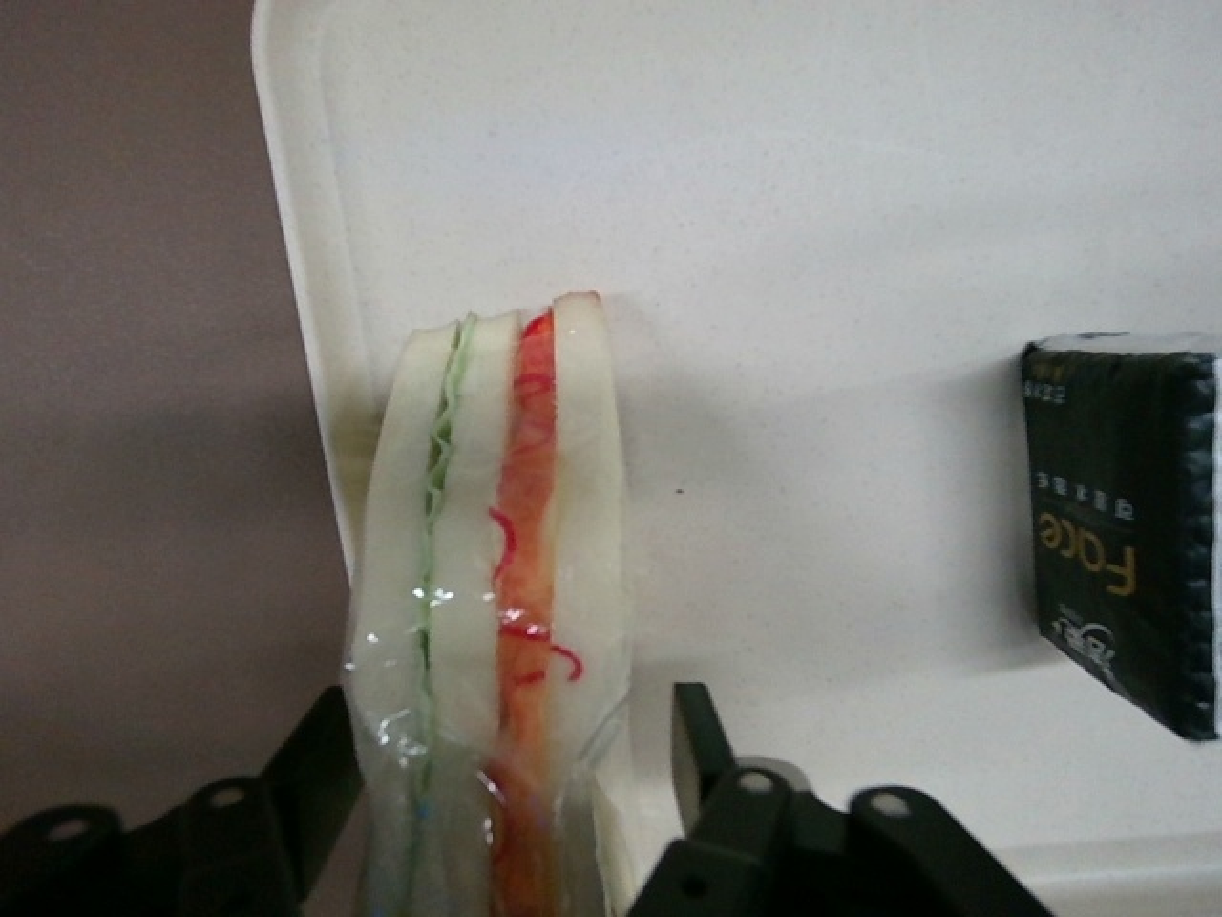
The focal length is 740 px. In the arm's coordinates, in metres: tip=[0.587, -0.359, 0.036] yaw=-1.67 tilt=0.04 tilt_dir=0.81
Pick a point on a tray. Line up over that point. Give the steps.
Tray: pixel (860, 249)
Spot straight below the gripper: (561, 705)
Offset right in the image ≈ 0.070 m
Offset up in the image ≈ 0.100 m
Image right, in the arm's axes = (cos(yaw), sin(yaw)) = (cos(-1.67), sin(-1.67)) = (-0.099, -0.995)
Image up, in the arm's axes = (-sin(yaw), cos(yaw)) = (0.995, -0.099)
Move = offset right * image right + offset up * image up = 0.070 * (-0.099, -0.995) + 0.100 * (0.995, -0.099) = (0.093, -0.080) m
Target = tip + move = (0.587, -0.359) + (0.093, -0.080) = (0.680, -0.439) m
Distance to move = sqrt(0.093^2 + (-0.080)^2) = 0.123 m
Lined up already (within 0.02 m)? 0.123 >= 0.02, so no
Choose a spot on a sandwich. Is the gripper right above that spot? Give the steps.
Sandwich: pixel (506, 574)
Spot straight below the gripper: (561, 705)
Offset right in the image ≈ -0.006 m
Offset up in the image ≈ 0.038 m
Image right, in the arm's axes = (cos(yaw), sin(yaw)) = (cos(-1.67), sin(-1.67)) = (-0.099, -0.995)
Image up, in the arm's axes = (-sin(yaw), cos(yaw)) = (0.995, -0.099)
Move = offset right * image right + offset up * image up = -0.006 * (-0.099, -0.995) + 0.038 * (0.995, -0.099) = (0.038, 0.002) m
Target = tip + move = (0.587, -0.359) + (0.038, 0.002) = (0.625, -0.357) m
Distance to move = sqrt(0.038^2 + 0.002^2) = 0.038 m
Lined up (within 0.02 m)? 0.038 >= 0.02, so no
